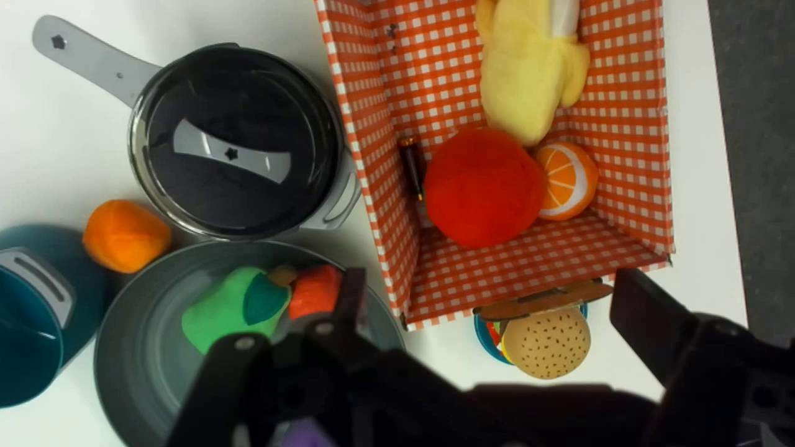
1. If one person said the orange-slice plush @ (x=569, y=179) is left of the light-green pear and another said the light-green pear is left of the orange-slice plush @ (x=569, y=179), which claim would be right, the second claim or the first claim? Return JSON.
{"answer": "the second claim"}
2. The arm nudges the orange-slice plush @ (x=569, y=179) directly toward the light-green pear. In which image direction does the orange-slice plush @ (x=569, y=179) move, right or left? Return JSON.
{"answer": "left"}
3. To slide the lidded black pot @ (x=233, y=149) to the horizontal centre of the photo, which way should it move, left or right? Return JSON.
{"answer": "right"}
